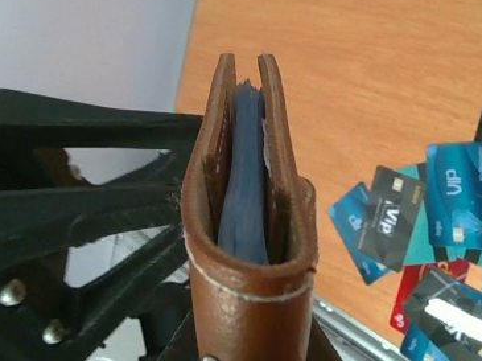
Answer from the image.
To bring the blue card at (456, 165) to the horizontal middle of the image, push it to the left.
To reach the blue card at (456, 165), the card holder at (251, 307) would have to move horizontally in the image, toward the right.
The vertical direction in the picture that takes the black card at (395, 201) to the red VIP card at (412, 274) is down.
